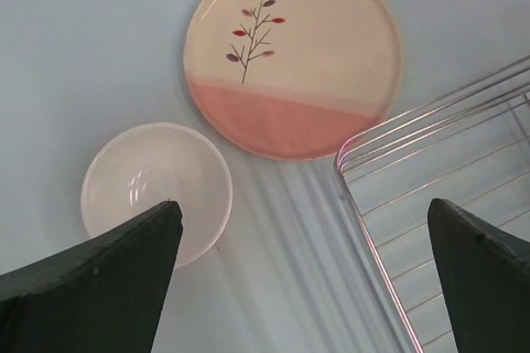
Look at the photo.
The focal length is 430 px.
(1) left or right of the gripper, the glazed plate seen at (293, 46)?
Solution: left
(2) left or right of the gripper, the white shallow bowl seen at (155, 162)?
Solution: left
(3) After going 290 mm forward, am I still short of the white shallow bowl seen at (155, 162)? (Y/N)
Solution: N
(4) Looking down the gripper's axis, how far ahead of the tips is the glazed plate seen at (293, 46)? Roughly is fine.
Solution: 27 cm
